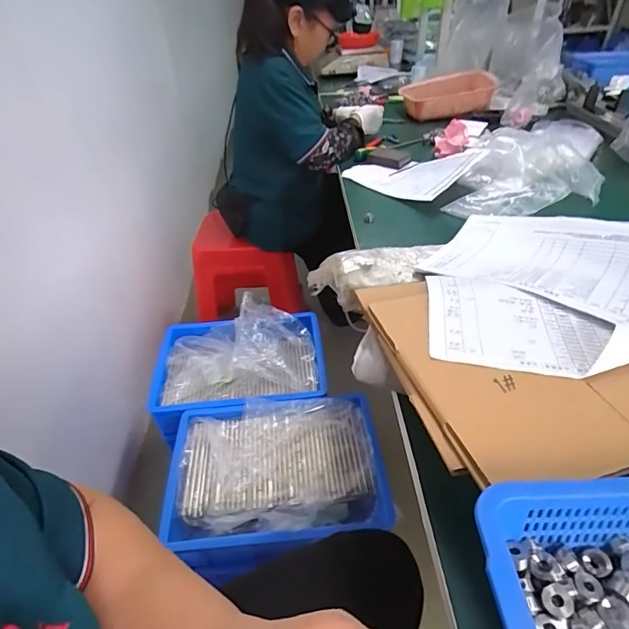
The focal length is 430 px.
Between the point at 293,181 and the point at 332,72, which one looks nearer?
the point at 293,181

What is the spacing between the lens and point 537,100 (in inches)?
47.13

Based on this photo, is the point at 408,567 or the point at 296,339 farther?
the point at 296,339

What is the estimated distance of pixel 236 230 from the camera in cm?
137.3

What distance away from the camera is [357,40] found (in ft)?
5.837

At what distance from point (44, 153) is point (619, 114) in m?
1.447

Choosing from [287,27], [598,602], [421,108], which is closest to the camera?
[598,602]

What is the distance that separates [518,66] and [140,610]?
173.9 centimetres

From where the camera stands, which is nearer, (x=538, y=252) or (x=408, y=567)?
(x=408, y=567)

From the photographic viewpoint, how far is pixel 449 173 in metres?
0.943

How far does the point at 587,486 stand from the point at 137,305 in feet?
3.705

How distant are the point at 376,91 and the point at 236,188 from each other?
696 mm

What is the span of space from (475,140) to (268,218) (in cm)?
60.1

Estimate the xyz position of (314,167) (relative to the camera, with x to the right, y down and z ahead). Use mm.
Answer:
(-2, -377, 1122)

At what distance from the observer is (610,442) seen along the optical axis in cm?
39.1

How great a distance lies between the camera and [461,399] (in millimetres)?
426

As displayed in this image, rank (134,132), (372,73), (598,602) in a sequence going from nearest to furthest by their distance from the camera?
1. (598,602)
2. (134,132)
3. (372,73)

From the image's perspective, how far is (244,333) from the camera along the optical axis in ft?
3.276

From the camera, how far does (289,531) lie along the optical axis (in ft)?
2.333

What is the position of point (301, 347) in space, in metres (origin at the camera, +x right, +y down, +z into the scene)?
(-0.034, 0.083, 1.057)

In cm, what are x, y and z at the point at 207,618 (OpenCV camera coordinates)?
(-6.8, 19.4, 26.5)

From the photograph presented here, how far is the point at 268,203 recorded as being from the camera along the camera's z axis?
125.6 cm

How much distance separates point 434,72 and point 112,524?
1617 millimetres
